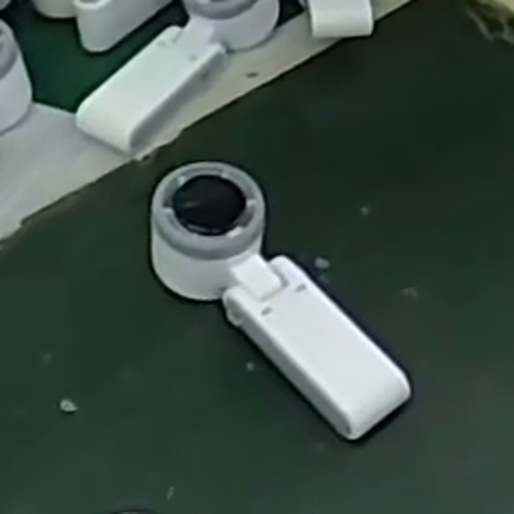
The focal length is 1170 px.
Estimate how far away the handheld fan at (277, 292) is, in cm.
61.5
